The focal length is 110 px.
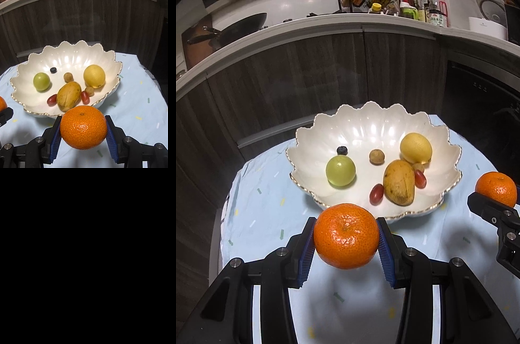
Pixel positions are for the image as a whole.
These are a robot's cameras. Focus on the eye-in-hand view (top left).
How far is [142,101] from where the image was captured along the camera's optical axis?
239mm

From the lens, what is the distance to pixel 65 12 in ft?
1.660

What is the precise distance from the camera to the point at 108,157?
0.533ft

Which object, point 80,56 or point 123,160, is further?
point 80,56

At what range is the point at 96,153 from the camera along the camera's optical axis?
0.170m

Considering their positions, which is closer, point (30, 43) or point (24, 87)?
point (24, 87)

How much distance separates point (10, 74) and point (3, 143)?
0.277 metres

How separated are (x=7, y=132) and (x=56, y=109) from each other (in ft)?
0.463

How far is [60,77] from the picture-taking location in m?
0.325

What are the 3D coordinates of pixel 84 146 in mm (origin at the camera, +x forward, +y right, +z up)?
(84, 1, -54)

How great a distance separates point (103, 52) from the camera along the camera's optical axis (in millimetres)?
317

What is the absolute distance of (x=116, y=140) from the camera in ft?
0.233

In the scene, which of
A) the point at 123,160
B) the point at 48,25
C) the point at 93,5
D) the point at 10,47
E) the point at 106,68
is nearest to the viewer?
the point at 123,160

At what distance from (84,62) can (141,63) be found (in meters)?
0.584

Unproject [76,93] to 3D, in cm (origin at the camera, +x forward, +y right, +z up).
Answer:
(23.6, -1.6, -2.0)

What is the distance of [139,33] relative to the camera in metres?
0.584

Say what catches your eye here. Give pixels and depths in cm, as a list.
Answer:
- bowl (74, 51): 36.4 cm

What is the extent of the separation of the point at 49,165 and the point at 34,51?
67.7 centimetres
